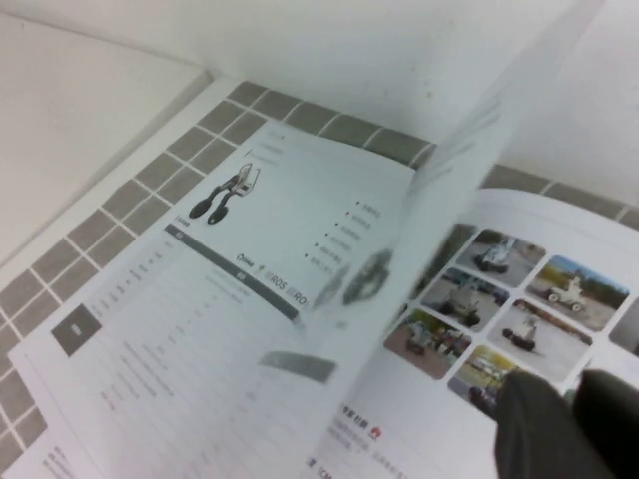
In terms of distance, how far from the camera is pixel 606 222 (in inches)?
13.48

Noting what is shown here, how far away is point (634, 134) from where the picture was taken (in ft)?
0.984

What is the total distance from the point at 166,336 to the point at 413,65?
0.784ft

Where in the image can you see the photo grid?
(519,300)

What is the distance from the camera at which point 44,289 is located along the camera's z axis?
1.620ft

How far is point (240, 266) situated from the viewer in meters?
0.423

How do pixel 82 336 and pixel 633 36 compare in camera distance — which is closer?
pixel 633 36

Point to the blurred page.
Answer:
[479, 150]

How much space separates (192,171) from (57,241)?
133 mm

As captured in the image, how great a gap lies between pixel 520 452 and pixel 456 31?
0.280 m

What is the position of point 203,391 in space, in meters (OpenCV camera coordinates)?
(-0.070, 0.085, 0.369)

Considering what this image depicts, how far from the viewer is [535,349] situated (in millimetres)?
309

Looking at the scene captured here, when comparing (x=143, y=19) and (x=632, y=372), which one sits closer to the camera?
(x=632, y=372)

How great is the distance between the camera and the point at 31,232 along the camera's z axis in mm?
555

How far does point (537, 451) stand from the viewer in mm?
88

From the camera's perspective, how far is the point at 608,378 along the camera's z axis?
11.1 cm

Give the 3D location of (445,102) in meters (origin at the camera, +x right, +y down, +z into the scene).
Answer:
(0.082, -0.097, 0.391)

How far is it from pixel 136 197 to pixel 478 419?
35.5 cm

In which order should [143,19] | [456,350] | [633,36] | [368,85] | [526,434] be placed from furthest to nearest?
[143,19] > [368,85] > [456,350] > [633,36] > [526,434]
